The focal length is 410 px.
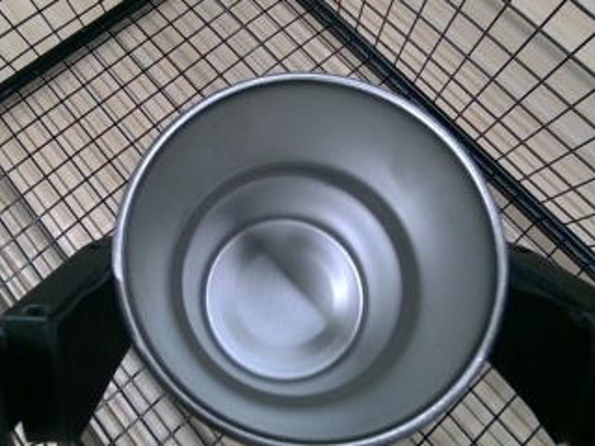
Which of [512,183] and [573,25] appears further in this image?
[573,25]

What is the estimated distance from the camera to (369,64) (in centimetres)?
20.0

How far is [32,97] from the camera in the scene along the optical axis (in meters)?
0.183

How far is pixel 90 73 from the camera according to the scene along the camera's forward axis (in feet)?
0.619

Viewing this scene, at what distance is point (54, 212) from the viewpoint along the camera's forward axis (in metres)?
0.170

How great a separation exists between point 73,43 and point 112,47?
0.019m

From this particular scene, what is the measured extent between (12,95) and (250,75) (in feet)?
0.379

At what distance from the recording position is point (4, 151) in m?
0.175

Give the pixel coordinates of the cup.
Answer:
[309,255]

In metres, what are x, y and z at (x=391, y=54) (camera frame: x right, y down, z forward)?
(0.046, -0.083, 0.203)

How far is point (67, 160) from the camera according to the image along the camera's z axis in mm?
176

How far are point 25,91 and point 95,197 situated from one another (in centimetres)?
6.7

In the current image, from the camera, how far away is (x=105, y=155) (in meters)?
0.177

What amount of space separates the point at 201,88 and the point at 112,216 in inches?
2.92

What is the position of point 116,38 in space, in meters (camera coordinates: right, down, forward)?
(-0.091, -0.093, 0.195)

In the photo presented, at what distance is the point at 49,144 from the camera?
17.8 centimetres

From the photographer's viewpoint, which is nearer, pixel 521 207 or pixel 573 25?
pixel 521 207
